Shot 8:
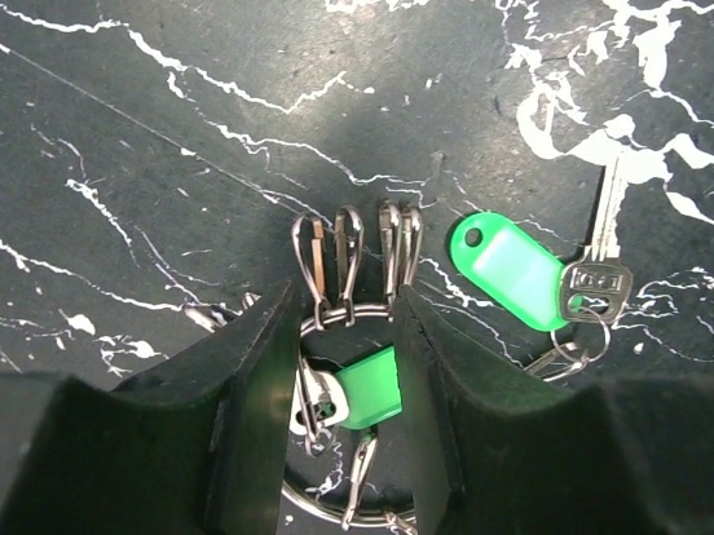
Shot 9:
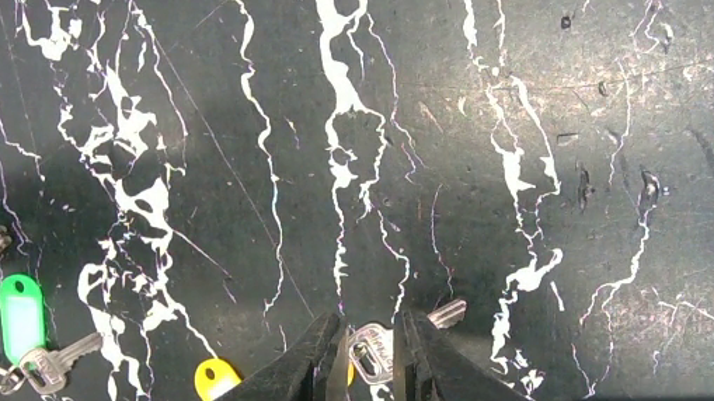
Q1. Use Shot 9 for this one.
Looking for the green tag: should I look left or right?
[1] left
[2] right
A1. 1

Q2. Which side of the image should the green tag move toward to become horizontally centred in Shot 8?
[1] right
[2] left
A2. 2

